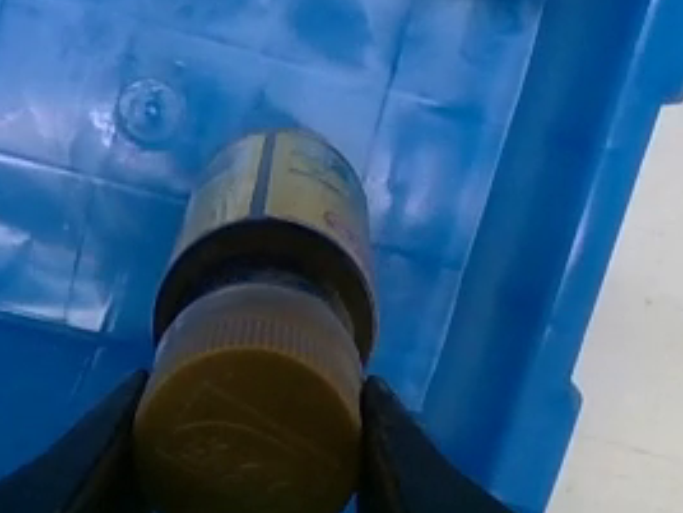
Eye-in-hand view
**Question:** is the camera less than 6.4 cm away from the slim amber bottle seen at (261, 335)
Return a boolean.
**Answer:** False

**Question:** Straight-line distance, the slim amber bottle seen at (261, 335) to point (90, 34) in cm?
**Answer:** 15.8

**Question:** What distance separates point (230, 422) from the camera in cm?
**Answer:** 11.9

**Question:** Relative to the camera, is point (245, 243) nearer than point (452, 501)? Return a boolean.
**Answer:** False

